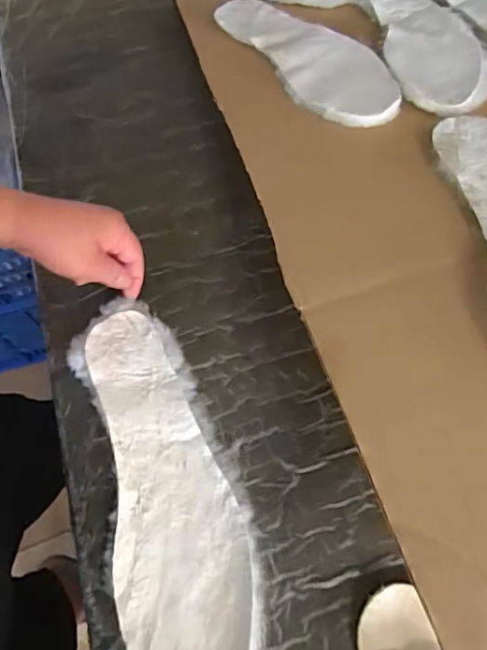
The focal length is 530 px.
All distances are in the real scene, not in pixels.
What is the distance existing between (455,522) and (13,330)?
40.28 inches

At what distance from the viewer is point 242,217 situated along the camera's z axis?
54.2cm

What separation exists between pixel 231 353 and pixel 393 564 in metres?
0.193

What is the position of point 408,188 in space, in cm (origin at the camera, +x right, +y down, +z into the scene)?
(14.3, -12.2, 45.4)

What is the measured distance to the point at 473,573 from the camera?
32.6 centimetres

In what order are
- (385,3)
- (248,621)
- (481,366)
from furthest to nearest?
(385,3), (248,621), (481,366)

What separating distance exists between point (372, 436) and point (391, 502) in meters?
0.038

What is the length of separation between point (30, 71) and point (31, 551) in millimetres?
951

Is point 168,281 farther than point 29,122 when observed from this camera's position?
No

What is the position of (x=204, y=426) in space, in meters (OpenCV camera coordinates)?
(-0.034, 0.074, 0.464)

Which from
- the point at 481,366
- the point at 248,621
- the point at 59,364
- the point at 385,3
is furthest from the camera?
the point at 385,3

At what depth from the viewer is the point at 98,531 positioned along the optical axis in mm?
445

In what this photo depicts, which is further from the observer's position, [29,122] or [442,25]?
[29,122]

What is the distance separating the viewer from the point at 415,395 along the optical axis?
374mm

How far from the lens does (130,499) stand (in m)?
0.437

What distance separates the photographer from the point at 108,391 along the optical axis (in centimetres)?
46.1

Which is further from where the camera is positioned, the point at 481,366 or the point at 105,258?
the point at 105,258

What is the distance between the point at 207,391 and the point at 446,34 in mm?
447

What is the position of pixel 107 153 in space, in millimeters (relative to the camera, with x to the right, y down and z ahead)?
(-157, -198, 574)

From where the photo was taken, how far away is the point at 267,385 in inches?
19.22

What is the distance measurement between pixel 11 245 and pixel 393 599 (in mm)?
373

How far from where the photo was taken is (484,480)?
0.342 meters

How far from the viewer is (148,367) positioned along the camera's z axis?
47.4 cm
